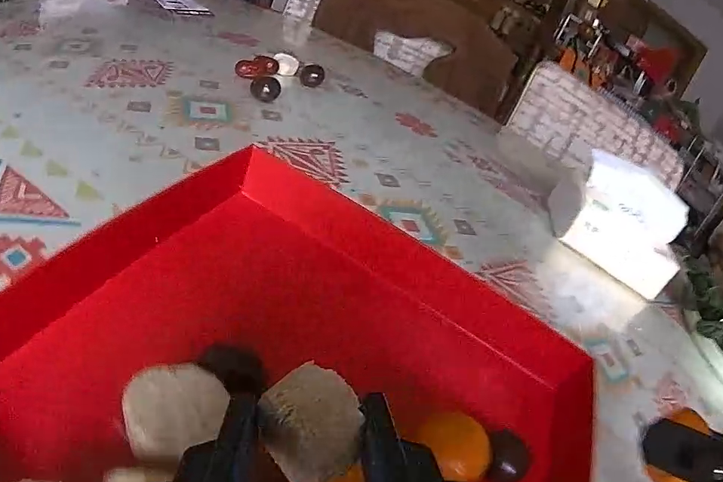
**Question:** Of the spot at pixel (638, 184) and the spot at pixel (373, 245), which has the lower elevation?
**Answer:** the spot at pixel (373, 245)

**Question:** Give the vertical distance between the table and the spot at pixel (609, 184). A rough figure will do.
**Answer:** approximately 0.07 meters

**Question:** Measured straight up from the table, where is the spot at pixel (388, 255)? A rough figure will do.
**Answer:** approximately 0.02 meters

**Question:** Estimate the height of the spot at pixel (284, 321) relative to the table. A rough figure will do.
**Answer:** approximately 0.00 meters

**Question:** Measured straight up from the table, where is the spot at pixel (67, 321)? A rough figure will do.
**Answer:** approximately 0.00 meters

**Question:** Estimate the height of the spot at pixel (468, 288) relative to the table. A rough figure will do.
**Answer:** approximately 0.03 meters

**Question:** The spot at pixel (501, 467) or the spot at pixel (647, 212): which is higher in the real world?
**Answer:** the spot at pixel (647, 212)

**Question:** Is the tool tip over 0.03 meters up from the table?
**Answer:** yes

